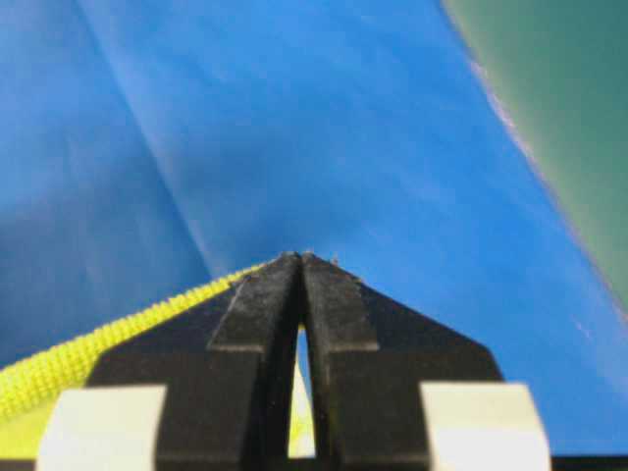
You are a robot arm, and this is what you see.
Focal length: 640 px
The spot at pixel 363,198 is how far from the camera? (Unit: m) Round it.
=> 0.31 meters.
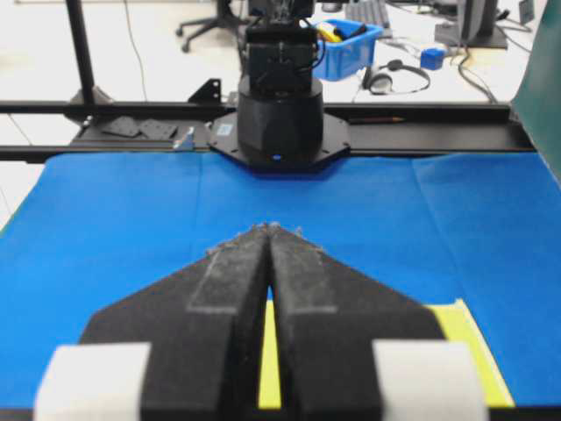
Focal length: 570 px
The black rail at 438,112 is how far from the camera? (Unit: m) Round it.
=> 1.00 meters.
